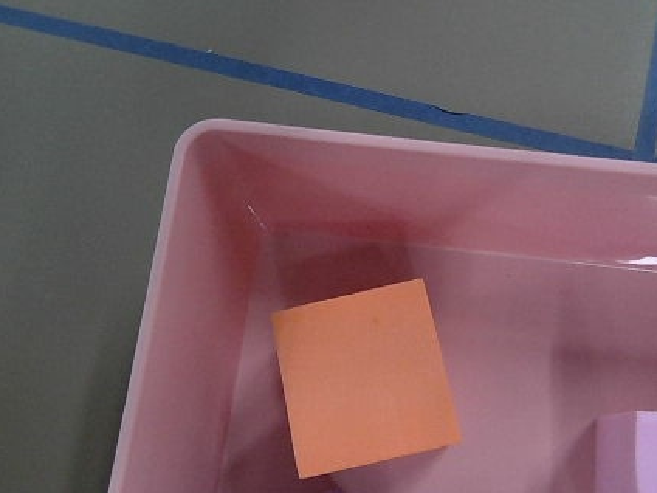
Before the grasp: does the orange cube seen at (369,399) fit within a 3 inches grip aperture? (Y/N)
Y
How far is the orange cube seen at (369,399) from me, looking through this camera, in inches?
approximately 10.7 inches
